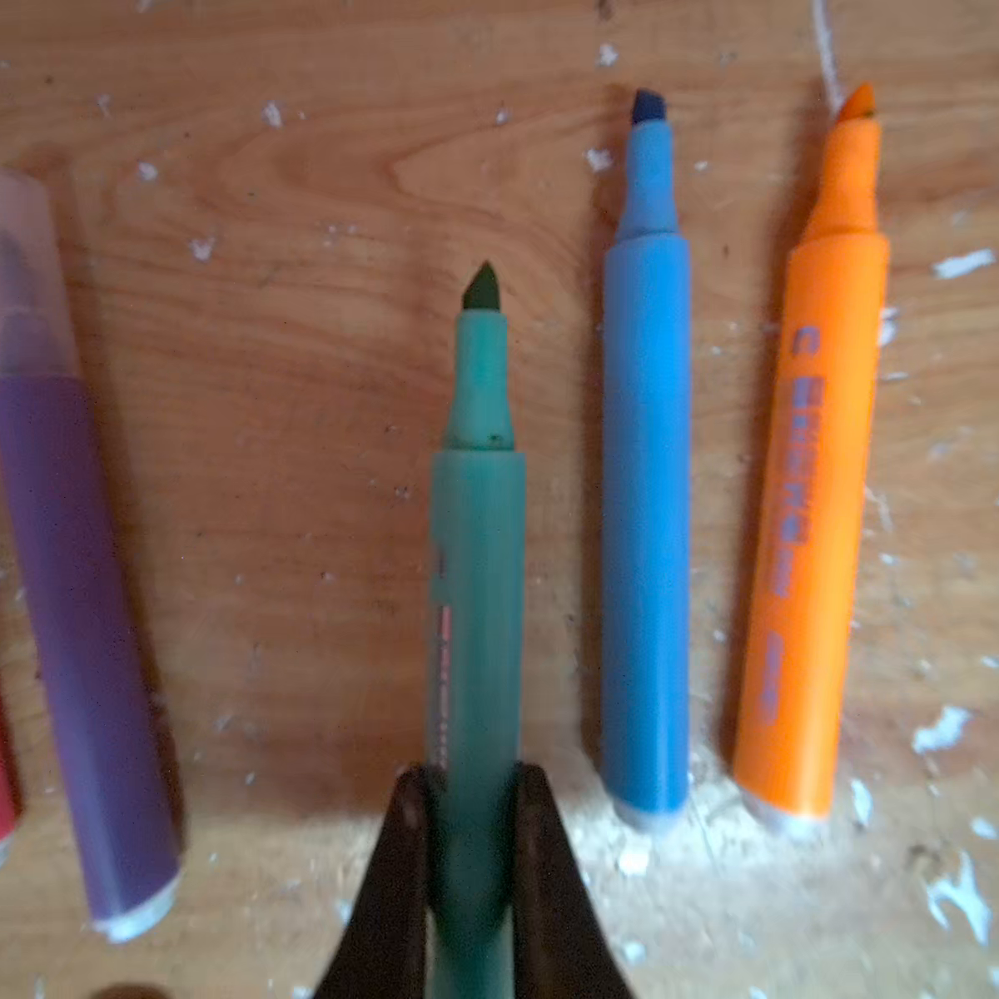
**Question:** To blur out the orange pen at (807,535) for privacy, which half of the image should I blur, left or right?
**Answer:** Right.

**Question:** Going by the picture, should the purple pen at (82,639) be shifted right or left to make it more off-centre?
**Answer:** Left.

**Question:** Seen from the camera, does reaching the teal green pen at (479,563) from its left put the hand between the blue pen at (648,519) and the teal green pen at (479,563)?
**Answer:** No.

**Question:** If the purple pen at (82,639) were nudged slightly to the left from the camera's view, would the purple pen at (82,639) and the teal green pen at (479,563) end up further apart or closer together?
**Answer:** Further apart.

